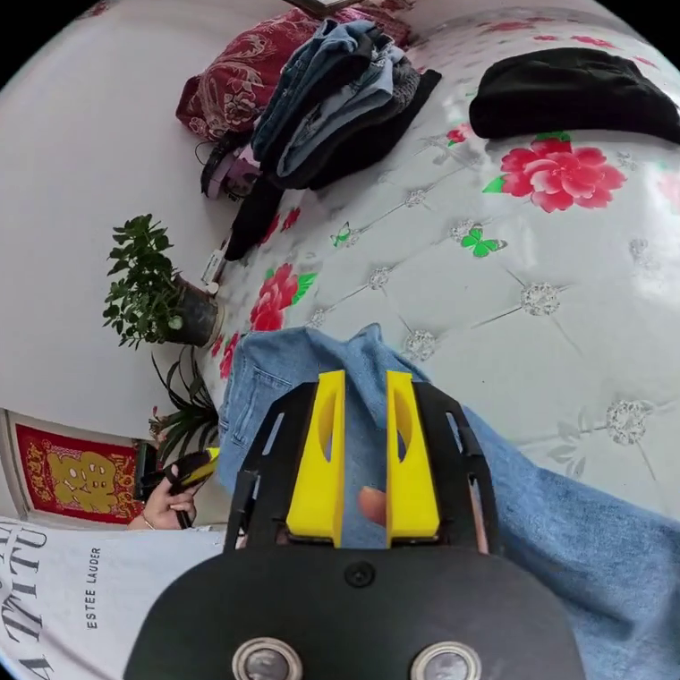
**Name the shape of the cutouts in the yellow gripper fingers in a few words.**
half-oval, curved on one side

**I need to know if the potted plant at (148, 290) is closer than 1000 mm to the camera. Answer yes or no.**
Yes

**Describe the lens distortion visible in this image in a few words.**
strong fisheye curvature

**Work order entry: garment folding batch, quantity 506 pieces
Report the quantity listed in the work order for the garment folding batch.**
506 pieces

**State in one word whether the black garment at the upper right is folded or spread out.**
folded

**Estimate the distance from the camera to the point at (193, 196). Measure in mm. A rough figure will do.**
990 mm

